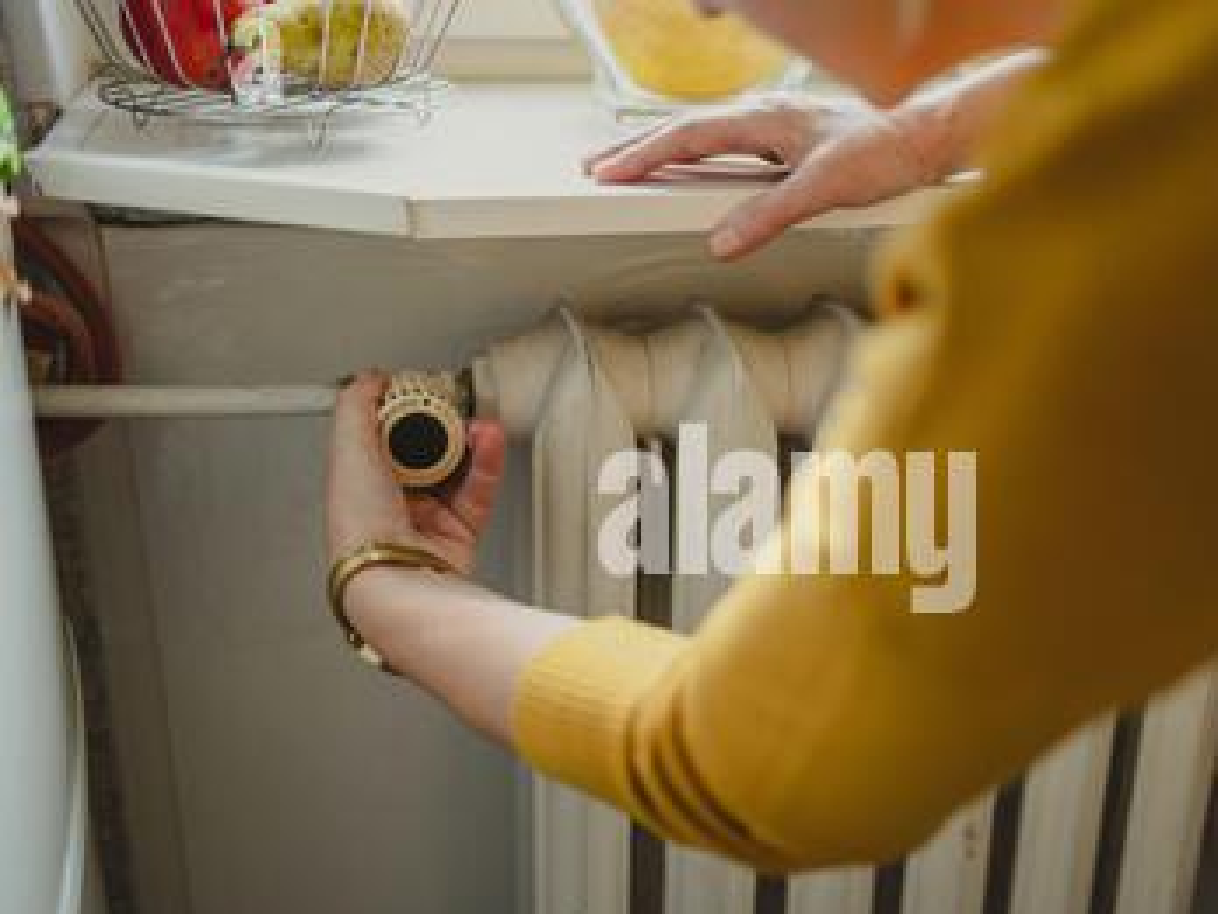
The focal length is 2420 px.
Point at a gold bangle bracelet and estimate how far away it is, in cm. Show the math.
Location: (358, 569)
Edges: (344, 639), (400, 548)
Size in the image = √((400 − 344)² + (639 − 548)²) = 107 px
Physical size ≈ 6.2 cm
Depth = focal length × physical size / size in the image = 2420 × 6.2 / 107 = 140.2 cm
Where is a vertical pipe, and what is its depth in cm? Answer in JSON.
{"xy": [694, 873], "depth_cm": 176.5}
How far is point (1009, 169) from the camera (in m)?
1.00
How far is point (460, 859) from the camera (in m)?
1.91
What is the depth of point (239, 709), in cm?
179.7
